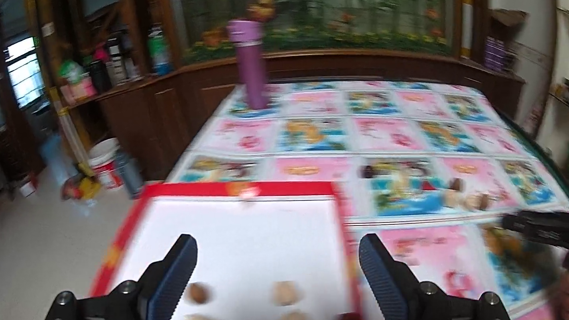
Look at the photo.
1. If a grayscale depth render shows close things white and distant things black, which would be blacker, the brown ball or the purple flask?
the purple flask
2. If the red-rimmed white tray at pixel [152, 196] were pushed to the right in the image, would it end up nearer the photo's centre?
yes
